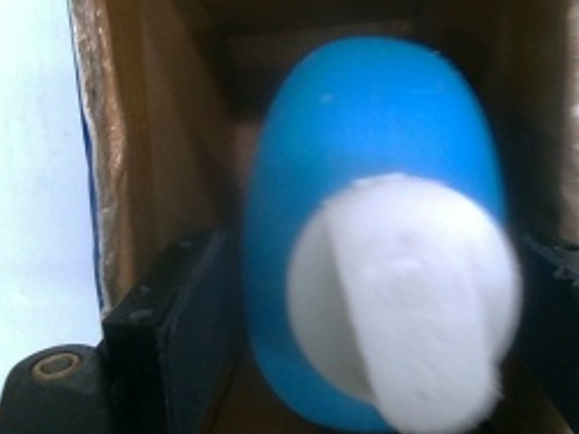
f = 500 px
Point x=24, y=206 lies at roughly 26.3 cm from the camera.
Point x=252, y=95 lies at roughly 24.8 cm from the camera.
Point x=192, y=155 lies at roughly 16.1 cm from the camera.
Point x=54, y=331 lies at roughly 27.3 cm from the camera.
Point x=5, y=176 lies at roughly 26.2 cm from the camera.
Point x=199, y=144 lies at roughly 17.1 cm from the camera.
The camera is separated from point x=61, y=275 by 26.6 cm.
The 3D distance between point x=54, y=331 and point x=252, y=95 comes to 16.4 cm.
